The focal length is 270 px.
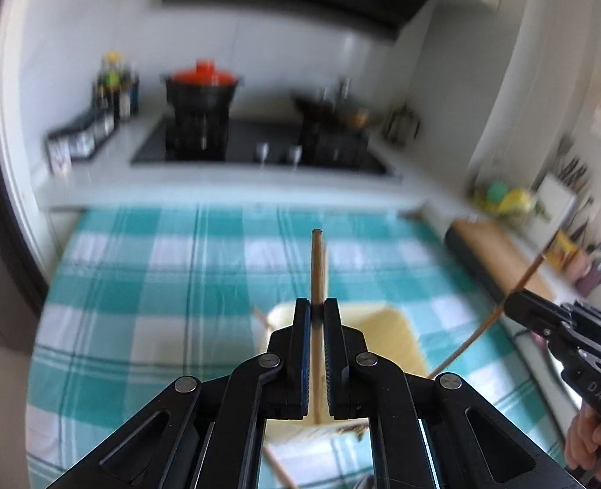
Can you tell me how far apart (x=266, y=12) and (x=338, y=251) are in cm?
89.6

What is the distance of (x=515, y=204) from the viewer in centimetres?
65.7

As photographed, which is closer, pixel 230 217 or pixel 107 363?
pixel 107 363

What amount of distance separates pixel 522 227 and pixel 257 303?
3.022ft

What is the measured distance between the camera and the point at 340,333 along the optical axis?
0.286 feet

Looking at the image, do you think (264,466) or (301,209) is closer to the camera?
(264,466)

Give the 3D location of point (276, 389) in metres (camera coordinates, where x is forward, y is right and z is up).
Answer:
(0.066, -0.007, -0.039)

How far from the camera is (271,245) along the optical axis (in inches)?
20.50

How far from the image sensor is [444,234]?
25.48 inches

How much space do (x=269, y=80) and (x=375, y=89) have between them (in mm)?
460

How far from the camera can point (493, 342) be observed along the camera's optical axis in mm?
430

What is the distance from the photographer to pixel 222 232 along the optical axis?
1.691ft

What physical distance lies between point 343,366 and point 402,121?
1.178m

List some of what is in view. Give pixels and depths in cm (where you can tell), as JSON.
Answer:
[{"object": "red-lidded pot", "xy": [202, 88], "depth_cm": 58.6}, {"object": "wooden chopstick", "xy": [316, 267]}, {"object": "teal-and-white checked cloth", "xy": [163, 298], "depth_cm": 37.6}, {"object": "pale yellow box", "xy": [386, 333], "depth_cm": 29.4}, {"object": "stove", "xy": [264, 145]}, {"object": "wok", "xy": [329, 109], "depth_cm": 66.9}]

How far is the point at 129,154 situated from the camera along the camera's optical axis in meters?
0.565

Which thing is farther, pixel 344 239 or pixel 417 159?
pixel 417 159

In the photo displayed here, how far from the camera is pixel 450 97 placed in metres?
0.805

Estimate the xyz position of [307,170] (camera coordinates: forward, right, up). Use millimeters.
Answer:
(678, 16, 189)
